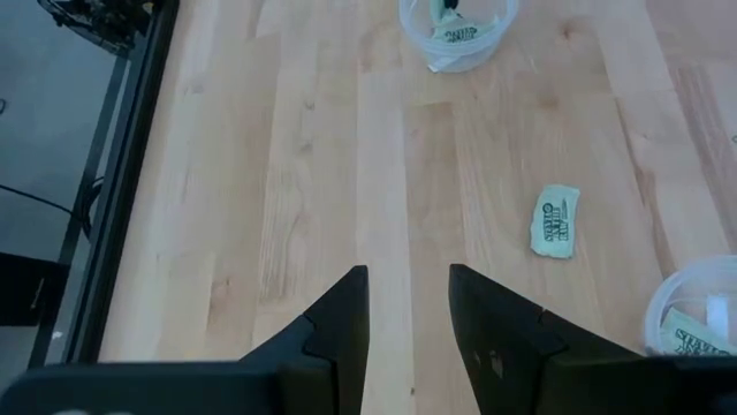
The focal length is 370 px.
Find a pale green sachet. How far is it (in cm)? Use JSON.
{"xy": [554, 214], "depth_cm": 29.7}
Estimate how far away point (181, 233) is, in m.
0.372
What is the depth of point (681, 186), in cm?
28.7
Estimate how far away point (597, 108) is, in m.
0.323
